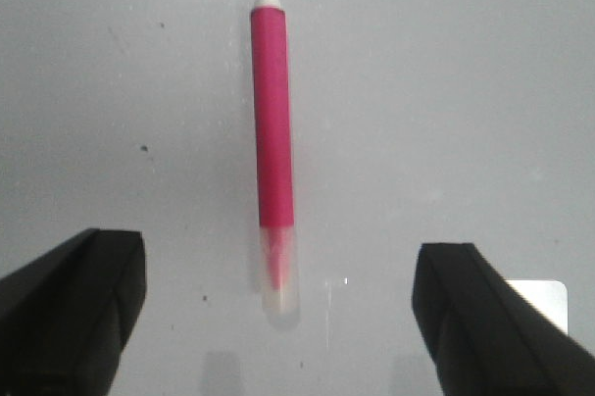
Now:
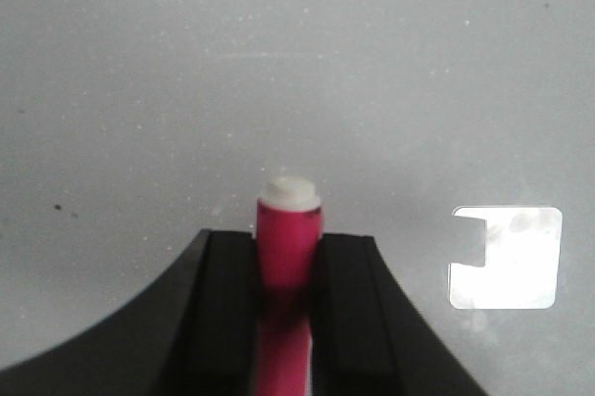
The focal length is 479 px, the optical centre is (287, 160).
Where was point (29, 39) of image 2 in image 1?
out of view
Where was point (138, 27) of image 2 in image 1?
out of view
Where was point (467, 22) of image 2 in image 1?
out of view
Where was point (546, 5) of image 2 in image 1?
out of view
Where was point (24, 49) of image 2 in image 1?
out of view
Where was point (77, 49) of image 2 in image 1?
out of view
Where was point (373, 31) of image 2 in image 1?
out of view
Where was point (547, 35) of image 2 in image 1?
out of view
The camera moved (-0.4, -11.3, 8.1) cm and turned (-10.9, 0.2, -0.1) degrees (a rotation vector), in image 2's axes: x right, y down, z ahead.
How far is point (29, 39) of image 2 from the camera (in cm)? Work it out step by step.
Same point in image 1: out of view, so can't triangulate
Depth ≈ 12.0 cm
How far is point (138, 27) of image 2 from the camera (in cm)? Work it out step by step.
Same point in image 1: out of view, so can't triangulate
Depth ≈ 11.9 cm
